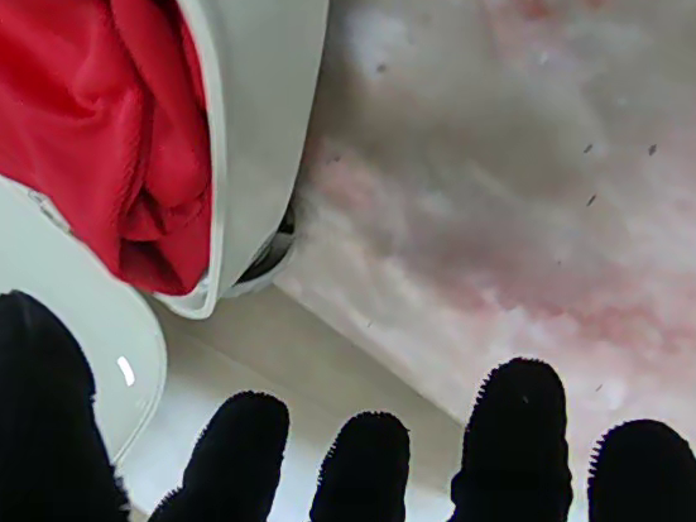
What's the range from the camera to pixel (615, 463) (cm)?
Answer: 11.9cm
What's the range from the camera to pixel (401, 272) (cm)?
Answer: 26.9cm
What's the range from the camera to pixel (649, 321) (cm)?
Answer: 21.2cm
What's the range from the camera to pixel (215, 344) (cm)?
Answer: 34.0cm
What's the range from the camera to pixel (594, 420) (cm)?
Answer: 26.0cm
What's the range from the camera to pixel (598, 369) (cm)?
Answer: 23.9cm
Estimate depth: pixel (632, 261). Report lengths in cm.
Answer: 20.1cm
